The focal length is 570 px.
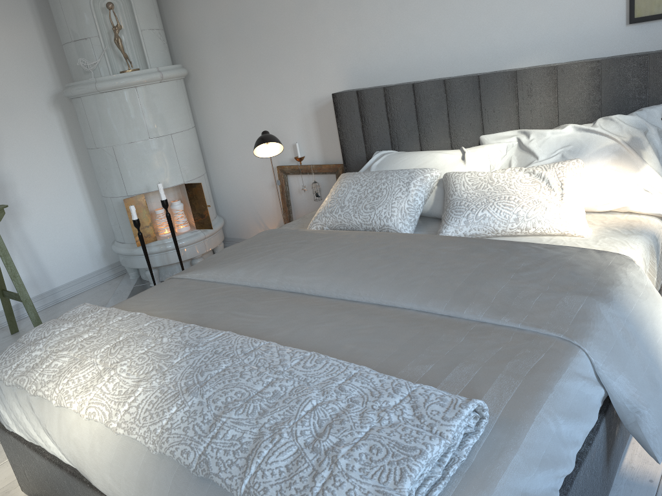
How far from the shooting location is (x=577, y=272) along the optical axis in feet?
5.29

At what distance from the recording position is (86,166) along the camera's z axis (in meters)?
3.98

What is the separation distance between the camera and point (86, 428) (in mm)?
1382

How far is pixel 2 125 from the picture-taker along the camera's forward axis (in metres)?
3.54

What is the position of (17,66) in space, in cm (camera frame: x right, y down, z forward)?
(-196, -120, 358)

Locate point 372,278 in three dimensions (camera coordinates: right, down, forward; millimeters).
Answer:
(125, 61, 1720)

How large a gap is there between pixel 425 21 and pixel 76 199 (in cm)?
260

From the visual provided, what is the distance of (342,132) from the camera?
3.11 meters

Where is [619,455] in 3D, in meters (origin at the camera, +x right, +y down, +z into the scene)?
(0.79, 0.54, 1.58)

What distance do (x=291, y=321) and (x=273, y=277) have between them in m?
0.34

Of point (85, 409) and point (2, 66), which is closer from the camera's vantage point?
point (85, 409)

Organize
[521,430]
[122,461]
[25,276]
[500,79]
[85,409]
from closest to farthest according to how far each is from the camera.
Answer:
[521,430] < [122,461] < [85,409] < [500,79] < [25,276]

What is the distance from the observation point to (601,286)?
1548mm

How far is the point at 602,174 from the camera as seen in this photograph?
2077mm

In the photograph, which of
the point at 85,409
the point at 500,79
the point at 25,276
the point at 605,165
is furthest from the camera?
the point at 25,276

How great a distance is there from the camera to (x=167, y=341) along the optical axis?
59.8 inches

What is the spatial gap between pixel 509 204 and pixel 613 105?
27.1 inches

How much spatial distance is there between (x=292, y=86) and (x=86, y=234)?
1.82 m

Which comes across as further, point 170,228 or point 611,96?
point 170,228

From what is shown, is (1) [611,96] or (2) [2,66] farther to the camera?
(2) [2,66]

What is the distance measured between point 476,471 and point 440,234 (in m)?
1.19

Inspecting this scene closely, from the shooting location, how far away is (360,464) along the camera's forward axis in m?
0.97

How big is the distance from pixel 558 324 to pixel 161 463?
0.96 metres
